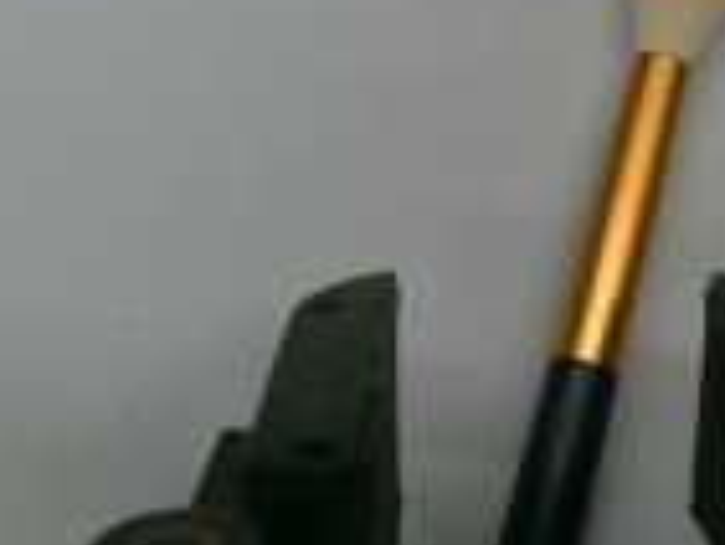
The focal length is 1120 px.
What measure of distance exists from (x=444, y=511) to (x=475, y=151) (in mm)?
40

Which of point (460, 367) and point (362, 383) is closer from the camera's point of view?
point (362, 383)

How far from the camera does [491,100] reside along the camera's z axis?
0.412 ft

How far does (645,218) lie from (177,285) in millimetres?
51

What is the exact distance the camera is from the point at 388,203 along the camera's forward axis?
0.12 metres

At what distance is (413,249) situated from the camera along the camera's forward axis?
123 millimetres

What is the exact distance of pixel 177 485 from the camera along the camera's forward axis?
0.391 ft

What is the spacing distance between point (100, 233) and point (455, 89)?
42 millimetres

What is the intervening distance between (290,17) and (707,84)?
0.05m

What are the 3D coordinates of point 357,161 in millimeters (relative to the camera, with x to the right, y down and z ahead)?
(0, -12, 125)

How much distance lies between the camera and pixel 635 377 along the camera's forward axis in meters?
0.12

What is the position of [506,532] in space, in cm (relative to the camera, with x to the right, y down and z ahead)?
(1.5, 2.7, 11.5)

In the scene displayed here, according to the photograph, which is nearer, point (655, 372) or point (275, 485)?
point (275, 485)

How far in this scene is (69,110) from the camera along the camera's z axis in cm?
12.8

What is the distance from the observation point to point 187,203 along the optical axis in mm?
125

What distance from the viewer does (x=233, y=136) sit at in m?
0.13

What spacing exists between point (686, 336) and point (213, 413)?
52 millimetres

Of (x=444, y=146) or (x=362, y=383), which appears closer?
(x=362, y=383)

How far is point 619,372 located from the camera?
0.389 feet

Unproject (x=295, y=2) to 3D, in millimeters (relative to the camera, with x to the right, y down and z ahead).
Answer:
(-7, -31, 129)
